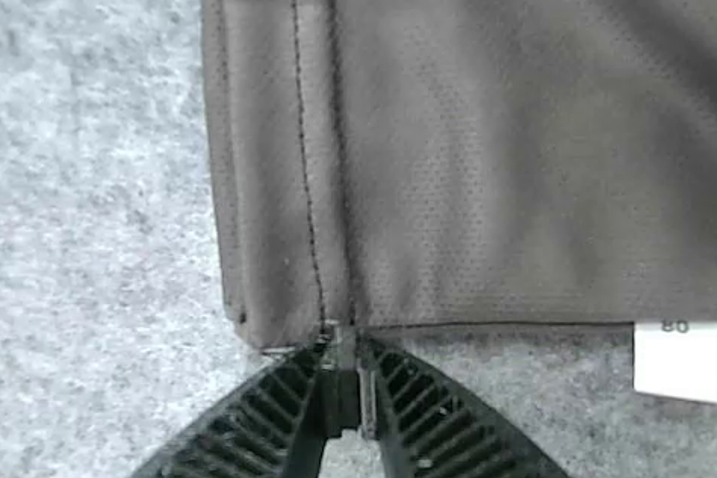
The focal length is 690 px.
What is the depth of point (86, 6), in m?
0.128
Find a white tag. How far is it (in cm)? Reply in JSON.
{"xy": [681, 357], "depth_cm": 13.0}
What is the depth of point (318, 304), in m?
0.122
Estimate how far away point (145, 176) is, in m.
0.132
